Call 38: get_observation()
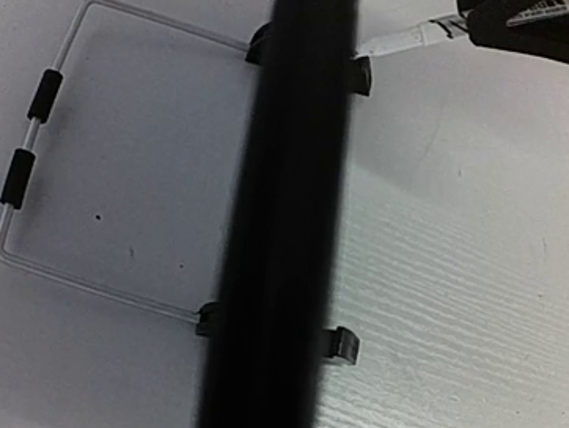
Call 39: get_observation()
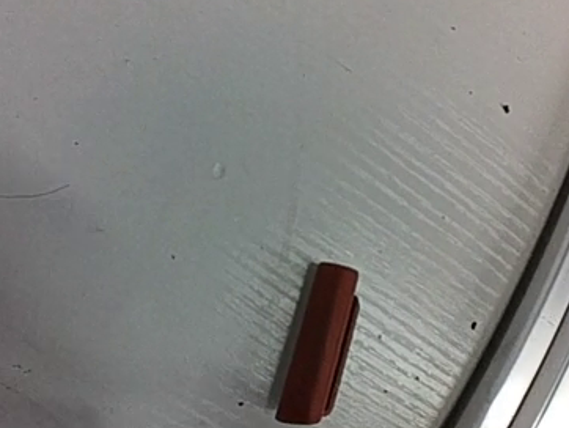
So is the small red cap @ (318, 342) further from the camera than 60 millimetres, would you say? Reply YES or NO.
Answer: YES
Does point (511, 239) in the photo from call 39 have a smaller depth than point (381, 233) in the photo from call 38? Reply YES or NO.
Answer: YES
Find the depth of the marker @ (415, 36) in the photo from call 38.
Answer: 206 millimetres
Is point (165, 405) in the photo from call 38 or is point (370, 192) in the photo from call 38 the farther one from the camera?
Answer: point (370, 192) in the photo from call 38
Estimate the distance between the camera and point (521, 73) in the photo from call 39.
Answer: 165 millimetres
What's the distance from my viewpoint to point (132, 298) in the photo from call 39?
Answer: 133 millimetres
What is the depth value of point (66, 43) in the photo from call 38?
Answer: 271 millimetres
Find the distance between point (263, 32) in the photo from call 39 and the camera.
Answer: 150 millimetres
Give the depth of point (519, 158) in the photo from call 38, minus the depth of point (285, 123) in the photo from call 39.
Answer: 189 millimetres
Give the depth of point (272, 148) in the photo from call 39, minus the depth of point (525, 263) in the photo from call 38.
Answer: -160 millimetres
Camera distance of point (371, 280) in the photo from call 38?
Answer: 271 millimetres
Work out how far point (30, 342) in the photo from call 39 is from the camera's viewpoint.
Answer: 126 millimetres
